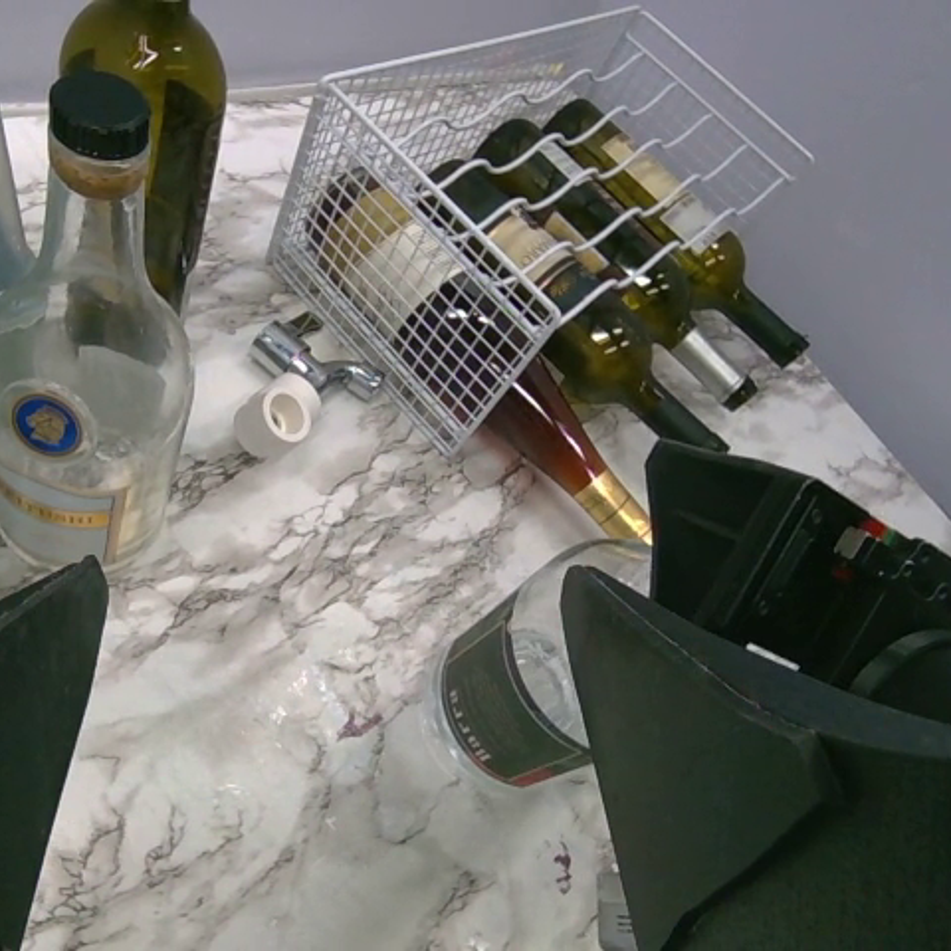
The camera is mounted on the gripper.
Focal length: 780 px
**Question:** Does the gold-capped bottle at (147, 40) fall inside the right half of the frame?
**Answer:** No

**Question:** When laying out callouts, which side of the gold-capped bottle at (147, 40), right or left, is farther from the gripper?
**Answer:** Left

**Question:** Suppose a fan blew on the marble at (262, 801) from the side that faces away from the centre of the picture. Which way would it get pushed, right or left?
**Answer:** Right

**Question:** If the camera were rotated 180 degrees about its viewing axis, would the marble at (262, 801) appear to the right of the gripper?
**Answer:** Yes

